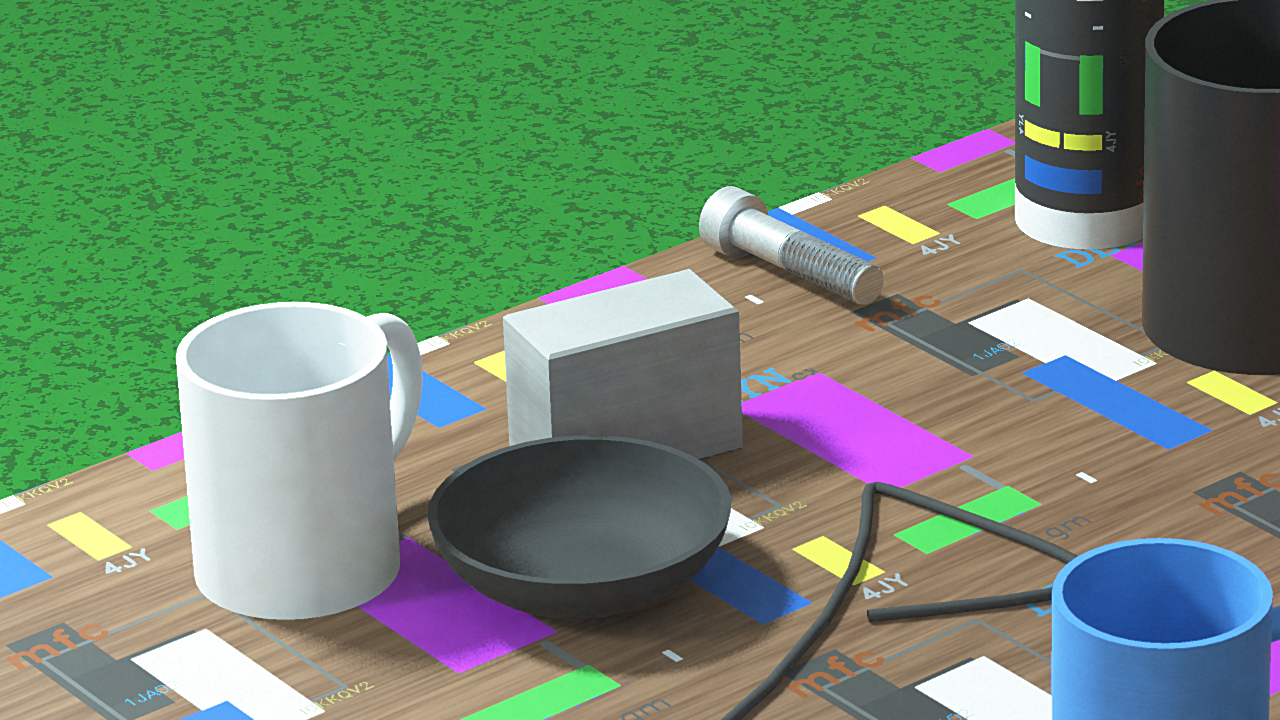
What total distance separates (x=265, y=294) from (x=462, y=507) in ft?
5.320

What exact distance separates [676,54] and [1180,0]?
371 mm

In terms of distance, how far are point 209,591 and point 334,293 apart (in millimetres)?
1625

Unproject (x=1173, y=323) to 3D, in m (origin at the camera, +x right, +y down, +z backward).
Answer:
(0.191, -0.013, -1.832)

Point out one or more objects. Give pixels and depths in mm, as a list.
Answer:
- block [629,367]: 1750 mm
- bolt [784,246]: 1889 mm

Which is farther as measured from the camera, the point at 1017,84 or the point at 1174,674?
the point at 1017,84

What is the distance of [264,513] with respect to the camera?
5.495 ft

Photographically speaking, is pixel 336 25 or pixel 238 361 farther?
pixel 336 25

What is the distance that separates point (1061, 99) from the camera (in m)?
1.891

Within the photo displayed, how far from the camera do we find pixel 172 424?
3171mm

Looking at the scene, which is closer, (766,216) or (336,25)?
(766,216)

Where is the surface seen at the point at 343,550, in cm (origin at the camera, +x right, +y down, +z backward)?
(-9.8, 6.3, -168.7)

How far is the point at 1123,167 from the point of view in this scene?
1.903 meters

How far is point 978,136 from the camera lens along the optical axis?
2008 mm

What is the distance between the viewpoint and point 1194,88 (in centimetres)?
178.3

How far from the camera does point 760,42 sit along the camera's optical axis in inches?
143.93

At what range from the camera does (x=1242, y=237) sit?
5.903 feet

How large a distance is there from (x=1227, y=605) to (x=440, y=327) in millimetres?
1745
